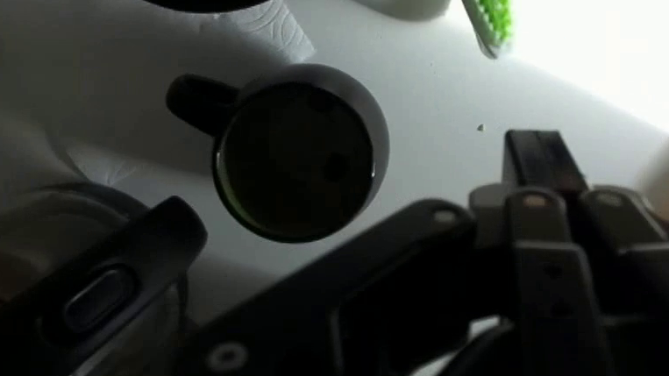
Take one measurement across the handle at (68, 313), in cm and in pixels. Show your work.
Real span ≈ 3.5 cm
Endpoints: (45, 278), (94, 352)
Span in pixels = √((94 − 45)² + (352 − 278)²) = 89 px
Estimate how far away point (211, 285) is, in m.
0.459
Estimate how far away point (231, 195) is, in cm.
35.0
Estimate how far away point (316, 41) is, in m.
0.450
